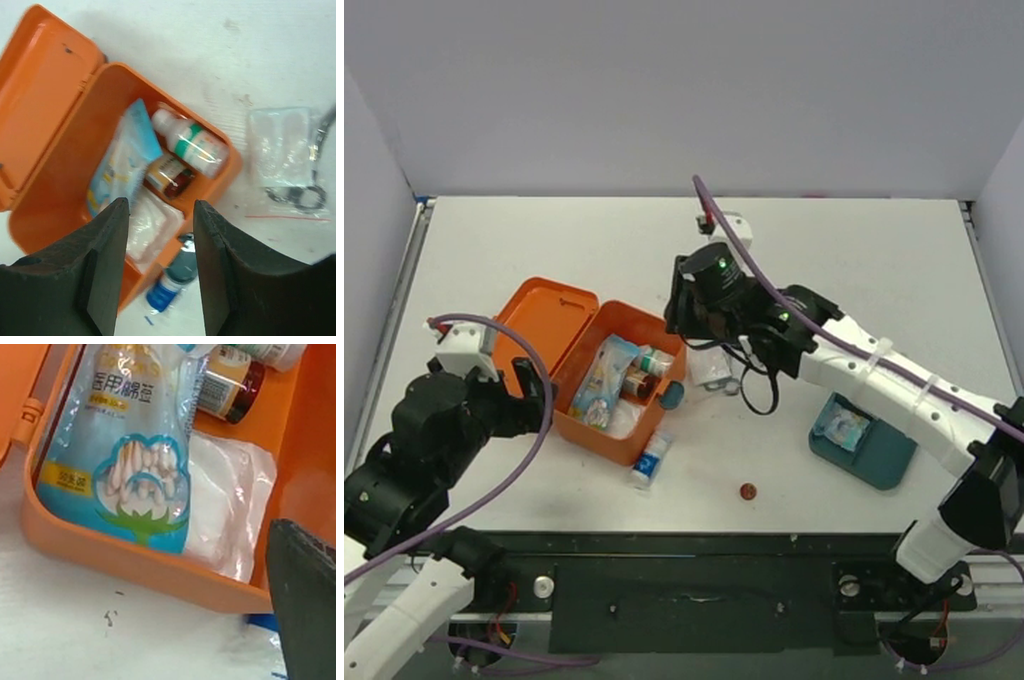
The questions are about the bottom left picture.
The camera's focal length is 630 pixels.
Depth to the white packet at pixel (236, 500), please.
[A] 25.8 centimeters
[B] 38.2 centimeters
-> B
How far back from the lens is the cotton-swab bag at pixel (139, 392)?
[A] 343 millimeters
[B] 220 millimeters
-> A
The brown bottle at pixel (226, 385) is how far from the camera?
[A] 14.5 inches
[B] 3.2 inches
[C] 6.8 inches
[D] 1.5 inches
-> A
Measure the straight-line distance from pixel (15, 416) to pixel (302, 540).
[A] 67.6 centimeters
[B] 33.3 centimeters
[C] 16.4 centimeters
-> C
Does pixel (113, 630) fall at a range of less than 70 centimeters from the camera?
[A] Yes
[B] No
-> A
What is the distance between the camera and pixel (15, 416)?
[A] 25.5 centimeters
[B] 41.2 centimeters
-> A
